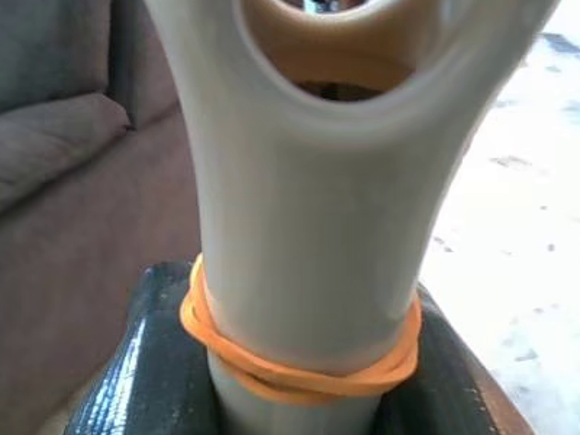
closest to lens, the brush handle at x=311, y=238 or the surface at x=561, y=286 ... brush handle at x=311, y=238
camera depth of the surface at x=566, y=318 (cm) ... 113
range the surface at x=392, y=152 to the surface at x=561, y=286 (cm) ... 126
the surface at x=22, y=357 camera distance (cm) ... 80
